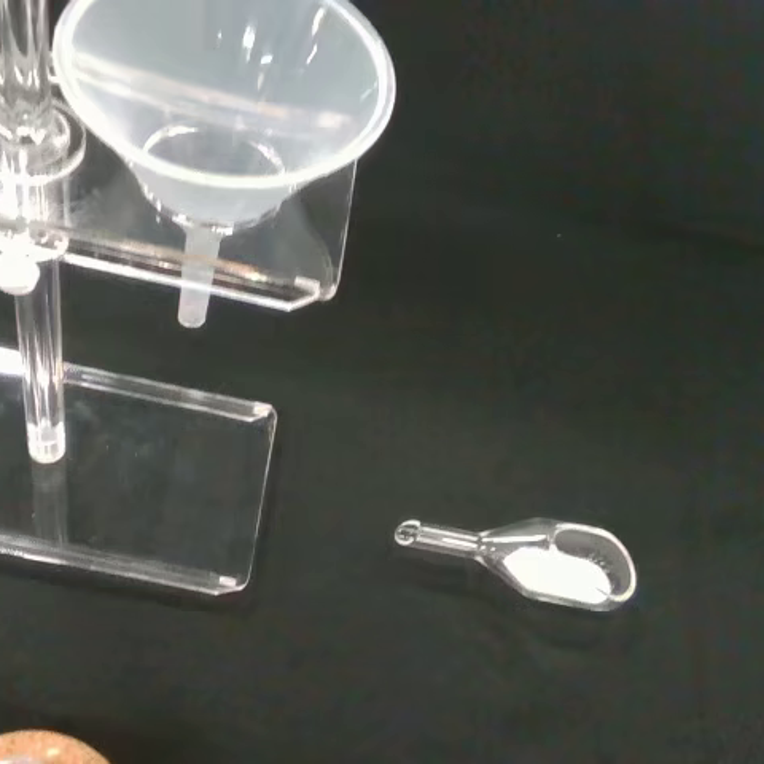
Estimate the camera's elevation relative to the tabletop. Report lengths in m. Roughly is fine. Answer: 0.39
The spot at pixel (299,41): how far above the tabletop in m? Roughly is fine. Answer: 0.22
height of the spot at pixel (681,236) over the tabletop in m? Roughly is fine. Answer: 0.00
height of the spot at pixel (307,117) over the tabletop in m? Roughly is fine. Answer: 0.21
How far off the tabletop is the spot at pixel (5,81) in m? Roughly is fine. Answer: 0.20
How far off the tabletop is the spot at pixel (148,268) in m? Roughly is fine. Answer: 0.18
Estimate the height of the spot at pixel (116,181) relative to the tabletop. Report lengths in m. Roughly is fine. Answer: 0.18
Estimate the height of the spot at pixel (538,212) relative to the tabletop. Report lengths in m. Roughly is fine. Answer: 0.00
